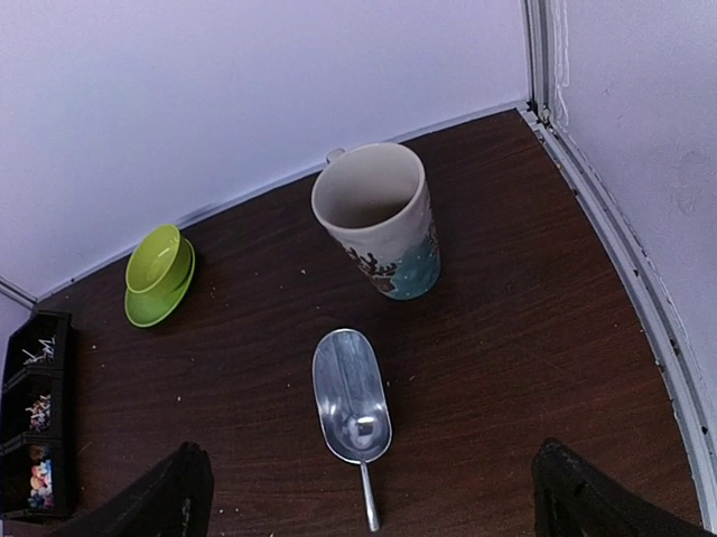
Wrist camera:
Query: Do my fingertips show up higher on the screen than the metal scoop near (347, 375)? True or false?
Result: false
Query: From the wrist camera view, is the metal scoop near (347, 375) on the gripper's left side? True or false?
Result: true
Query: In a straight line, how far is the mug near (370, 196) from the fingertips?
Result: ~268mm
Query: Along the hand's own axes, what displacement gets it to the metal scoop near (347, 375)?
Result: left by 16mm; down by 124mm; forward by 188mm
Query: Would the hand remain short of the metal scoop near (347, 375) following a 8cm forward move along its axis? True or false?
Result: true
